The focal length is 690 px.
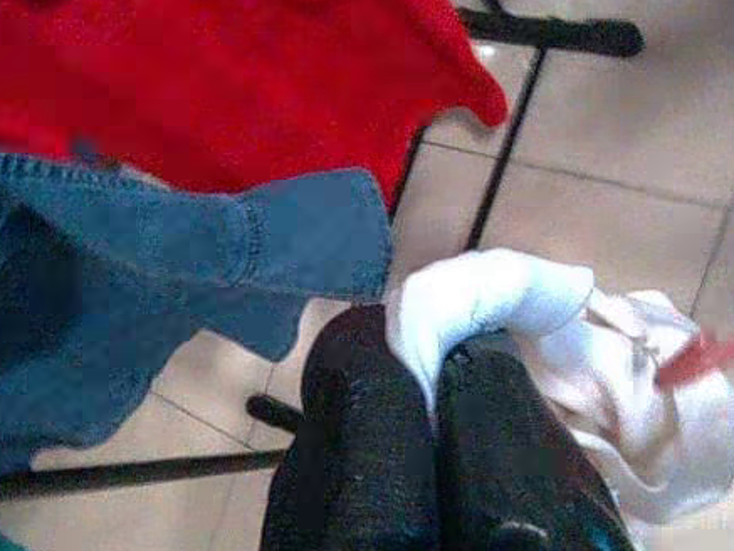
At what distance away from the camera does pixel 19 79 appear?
0.488 meters

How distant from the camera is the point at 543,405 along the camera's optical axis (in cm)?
7.2

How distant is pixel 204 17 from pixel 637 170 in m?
0.560

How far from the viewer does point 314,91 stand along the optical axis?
60.3 cm

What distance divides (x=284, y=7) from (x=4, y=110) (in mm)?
227

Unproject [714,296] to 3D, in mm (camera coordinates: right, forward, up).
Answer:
(390, 770, -24)

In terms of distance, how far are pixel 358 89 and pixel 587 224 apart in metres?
0.368

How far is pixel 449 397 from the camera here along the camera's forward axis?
0.235ft

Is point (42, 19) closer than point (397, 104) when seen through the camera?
Yes

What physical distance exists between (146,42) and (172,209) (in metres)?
0.182

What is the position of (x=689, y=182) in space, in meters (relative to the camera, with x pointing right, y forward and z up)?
(0.377, 0.805, 0.109)

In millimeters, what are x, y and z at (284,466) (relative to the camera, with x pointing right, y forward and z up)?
(-9, 73, -21)

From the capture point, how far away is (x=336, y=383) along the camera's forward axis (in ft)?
0.236

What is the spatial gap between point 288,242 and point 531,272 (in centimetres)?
36.6

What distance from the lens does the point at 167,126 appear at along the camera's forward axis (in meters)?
0.571

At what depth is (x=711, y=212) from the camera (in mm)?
789

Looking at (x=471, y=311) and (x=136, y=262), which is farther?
(x=136, y=262)

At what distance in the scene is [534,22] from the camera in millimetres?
934

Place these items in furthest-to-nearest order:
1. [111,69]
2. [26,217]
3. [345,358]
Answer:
[111,69], [26,217], [345,358]

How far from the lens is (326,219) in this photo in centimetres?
46.7

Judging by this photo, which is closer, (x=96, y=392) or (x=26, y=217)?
(x=26, y=217)

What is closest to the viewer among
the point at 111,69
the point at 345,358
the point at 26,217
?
the point at 345,358
